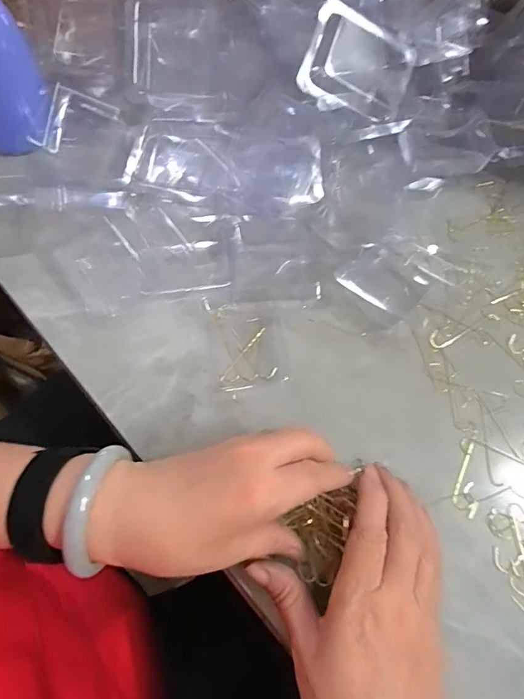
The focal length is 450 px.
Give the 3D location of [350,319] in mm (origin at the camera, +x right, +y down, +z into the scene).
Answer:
(73, -28, 370)

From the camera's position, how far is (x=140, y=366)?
350 mm

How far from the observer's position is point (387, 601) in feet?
0.858

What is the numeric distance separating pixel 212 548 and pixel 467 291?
0.285m

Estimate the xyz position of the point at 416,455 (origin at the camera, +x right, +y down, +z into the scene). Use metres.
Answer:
(0.112, 0.072, 0.338)

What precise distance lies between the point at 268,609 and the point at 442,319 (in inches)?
9.63

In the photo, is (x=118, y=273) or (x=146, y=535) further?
(x=118, y=273)

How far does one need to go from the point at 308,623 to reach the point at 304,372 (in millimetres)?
158

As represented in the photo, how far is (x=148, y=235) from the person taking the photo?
38.7 cm

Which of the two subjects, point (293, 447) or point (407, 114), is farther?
point (407, 114)

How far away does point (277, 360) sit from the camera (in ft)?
1.171

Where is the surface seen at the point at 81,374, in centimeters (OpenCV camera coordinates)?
(-13.7, 1.5, 34.9)

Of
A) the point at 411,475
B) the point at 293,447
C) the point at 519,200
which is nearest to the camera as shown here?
the point at 293,447

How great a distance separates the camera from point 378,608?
0.259 m

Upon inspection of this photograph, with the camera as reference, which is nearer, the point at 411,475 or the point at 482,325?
the point at 411,475

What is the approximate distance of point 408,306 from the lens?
0.375m

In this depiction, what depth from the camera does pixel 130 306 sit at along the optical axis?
370 mm

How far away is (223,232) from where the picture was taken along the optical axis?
1.274 ft

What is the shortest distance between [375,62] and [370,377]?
0.265m

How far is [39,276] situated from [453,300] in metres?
0.351

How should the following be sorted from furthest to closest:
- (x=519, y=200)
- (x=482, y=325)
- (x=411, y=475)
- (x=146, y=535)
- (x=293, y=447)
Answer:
(x=519, y=200) → (x=482, y=325) → (x=411, y=475) → (x=293, y=447) → (x=146, y=535)

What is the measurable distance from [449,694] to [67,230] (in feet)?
1.398

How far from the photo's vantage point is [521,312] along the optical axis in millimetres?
376
